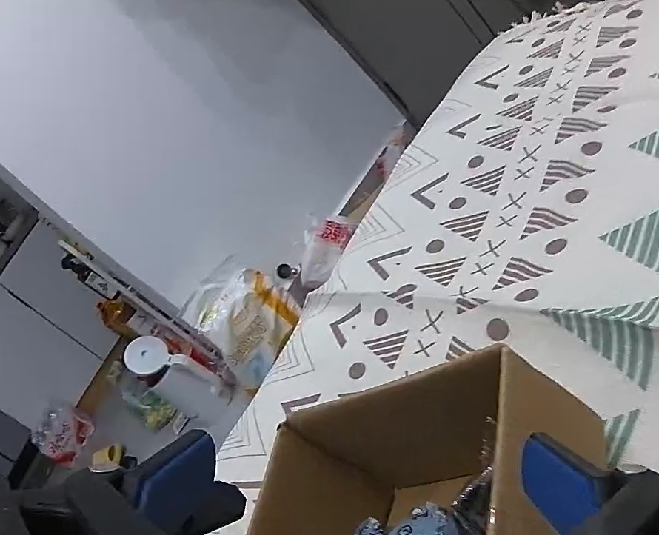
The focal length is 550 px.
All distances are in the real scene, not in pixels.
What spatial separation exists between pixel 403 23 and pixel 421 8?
91mm

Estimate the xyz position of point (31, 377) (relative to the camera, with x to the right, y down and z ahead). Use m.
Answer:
(-1.361, 0.475, 2.217)

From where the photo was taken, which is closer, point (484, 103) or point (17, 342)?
point (484, 103)

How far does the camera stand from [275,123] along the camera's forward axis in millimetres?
1492

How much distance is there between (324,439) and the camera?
0.302 meters

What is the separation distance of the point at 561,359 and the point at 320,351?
233 millimetres

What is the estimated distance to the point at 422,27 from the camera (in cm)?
136.5

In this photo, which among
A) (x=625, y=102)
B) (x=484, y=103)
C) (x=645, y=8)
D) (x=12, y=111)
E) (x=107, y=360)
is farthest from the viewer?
(x=107, y=360)

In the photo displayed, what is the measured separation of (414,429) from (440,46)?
4.378 ft

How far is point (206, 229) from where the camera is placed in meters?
1.402

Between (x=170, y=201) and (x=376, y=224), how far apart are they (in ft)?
3.053

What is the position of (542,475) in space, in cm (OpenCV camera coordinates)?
(4.7, 4.6, 11.1)

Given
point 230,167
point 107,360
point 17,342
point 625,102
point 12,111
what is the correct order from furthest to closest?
point 107,360 > point 17,342 > point 230,167 > point 12,111 > point 625,102

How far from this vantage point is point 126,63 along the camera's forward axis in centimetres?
126.6

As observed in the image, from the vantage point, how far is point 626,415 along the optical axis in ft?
0.778

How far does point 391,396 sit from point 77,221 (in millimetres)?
1184

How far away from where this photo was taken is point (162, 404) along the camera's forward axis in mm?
1684

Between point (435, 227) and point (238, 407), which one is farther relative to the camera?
point (238, 407)

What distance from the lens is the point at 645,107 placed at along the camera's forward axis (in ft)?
1.168

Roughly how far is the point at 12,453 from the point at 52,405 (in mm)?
684

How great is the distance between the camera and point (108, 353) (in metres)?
2.408

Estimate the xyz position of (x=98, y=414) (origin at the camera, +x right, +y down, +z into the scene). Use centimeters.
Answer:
(-103.9, 63.4, 225.2)

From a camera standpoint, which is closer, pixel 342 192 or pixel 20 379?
pixel 342 192
